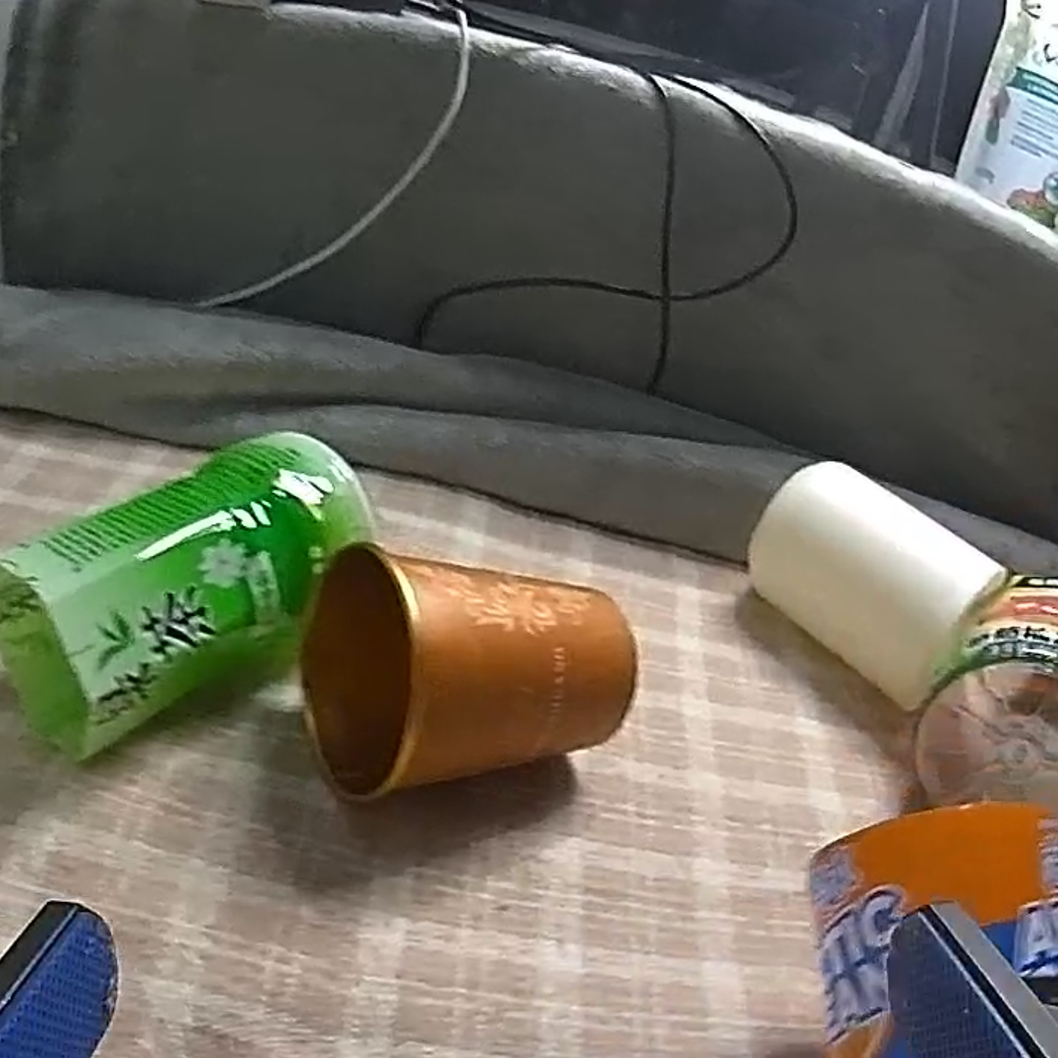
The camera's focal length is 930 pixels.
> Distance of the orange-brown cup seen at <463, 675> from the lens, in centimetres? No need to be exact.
23 cm
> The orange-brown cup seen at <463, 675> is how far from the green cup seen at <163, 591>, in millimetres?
82 mm
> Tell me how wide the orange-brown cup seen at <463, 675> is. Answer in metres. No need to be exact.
0.06 m
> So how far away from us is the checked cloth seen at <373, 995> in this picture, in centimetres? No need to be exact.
21 cm
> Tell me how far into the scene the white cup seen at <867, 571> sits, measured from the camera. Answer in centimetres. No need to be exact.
34 cm
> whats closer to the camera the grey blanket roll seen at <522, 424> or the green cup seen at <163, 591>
The green cup
